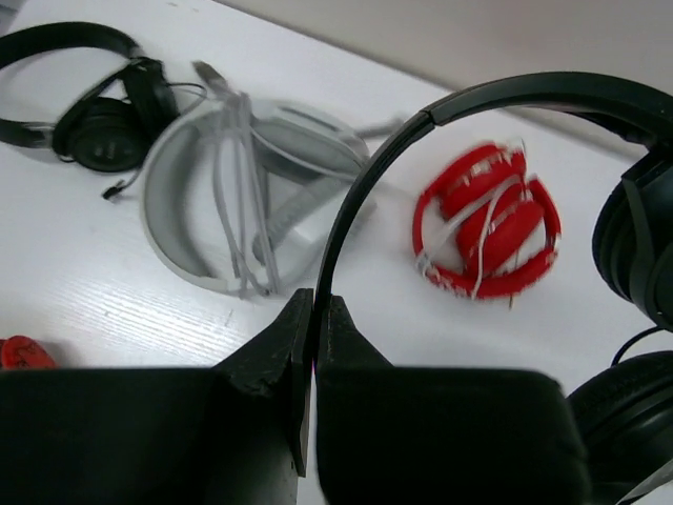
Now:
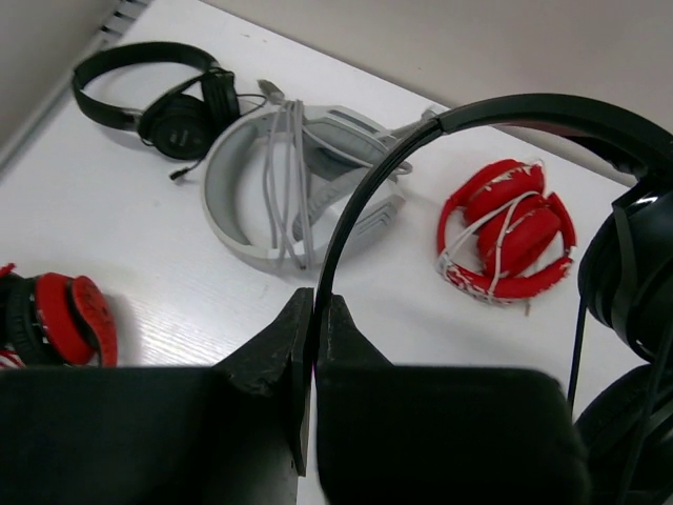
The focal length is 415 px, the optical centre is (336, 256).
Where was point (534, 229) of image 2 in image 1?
[518, 225]
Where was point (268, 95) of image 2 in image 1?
[207, 83]
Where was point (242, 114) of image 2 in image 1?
[178, 112]
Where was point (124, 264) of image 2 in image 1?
[64, 305]
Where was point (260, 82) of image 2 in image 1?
[196, 65]
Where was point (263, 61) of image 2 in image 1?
[196, 37]
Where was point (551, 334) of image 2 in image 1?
[536, 324]
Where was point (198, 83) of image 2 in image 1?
[118, 82]
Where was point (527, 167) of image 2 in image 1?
[508, 152]
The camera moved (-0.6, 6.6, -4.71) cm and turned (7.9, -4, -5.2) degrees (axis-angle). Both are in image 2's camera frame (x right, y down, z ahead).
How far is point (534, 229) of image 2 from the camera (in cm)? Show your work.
Match in image 1: (518, 225)
Lens distortion: small
Without the rotation = (518, 225) rotated by (-7.9, 4, 5.2) degrees = (554, 301)
Parallax in y = 301 - 229 = 72 px
Pixels from centre = 301 - 256 = 45 px
Depth = (focal length * move down - pixels from centre * move ahead) / parallax = (415 * 6.6 - 45 * (-4.71)) / 72 = (2739 - (-211.95)) / 72 = 2950.95 / 72 = 41.0 cm
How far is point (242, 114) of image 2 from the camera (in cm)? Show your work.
Match in image 1: (178, 112)
Lens distortion: small
Without the rotation = (178, 112) rotated by (-7.9, 4, 5.2) degrees = (226, 164)
Parallax in y = 164 - 114 = 50 px
Pixels from centre = 164 - 256 = -92 px
Depth = (focal length * move down - pixels from centre * move ahead) / parallax = (415 * 6.6 - (-92) * (-4.71)) / 50 = (2739 - 433.32) / 50 = 2305.68 / 50 = 46.1 cm
